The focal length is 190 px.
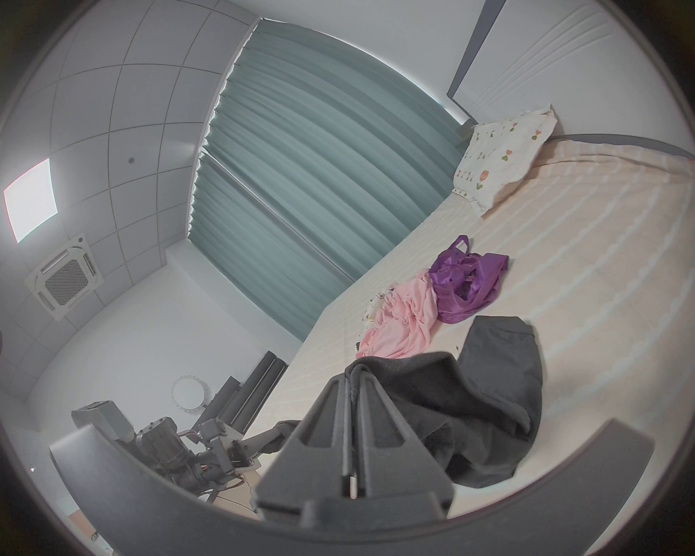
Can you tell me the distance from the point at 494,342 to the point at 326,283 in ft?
6.652

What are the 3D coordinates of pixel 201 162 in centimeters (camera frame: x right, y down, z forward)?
(-189.1, -150.2, 181.2)

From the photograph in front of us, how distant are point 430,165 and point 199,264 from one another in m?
3.425

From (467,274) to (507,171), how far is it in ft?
1.345

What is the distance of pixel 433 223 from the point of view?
0.974 metres

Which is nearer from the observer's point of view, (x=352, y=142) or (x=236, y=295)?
(x=352, y=142)

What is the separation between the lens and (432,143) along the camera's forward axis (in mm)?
1178

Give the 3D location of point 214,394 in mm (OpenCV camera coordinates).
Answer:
(-1816, 1585, 1989)

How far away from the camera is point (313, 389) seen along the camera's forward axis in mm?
720

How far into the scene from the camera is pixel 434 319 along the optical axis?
0.411m

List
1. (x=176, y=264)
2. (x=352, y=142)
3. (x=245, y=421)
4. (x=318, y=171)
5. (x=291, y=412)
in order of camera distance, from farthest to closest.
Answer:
1. (x=176, y=264)
2. (x=245, y=421)
3. (x=318, y=171)
4. (x=352, y=142)
5. (x=291, y=412)

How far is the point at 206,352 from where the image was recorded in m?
2.197

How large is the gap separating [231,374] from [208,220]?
2.242m

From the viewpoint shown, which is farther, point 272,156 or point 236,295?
point 236,295

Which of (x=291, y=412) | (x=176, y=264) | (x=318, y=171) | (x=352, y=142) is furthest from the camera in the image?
(x=176, y=264)

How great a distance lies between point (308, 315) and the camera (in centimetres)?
261.5

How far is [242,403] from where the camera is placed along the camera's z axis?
1965mm

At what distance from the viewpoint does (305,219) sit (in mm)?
1846

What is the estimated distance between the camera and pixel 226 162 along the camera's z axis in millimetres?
1721

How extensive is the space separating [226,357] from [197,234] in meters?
1.997

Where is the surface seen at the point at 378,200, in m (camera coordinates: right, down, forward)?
(0.270, -0.669, 1.541)

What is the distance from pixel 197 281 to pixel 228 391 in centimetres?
171.2
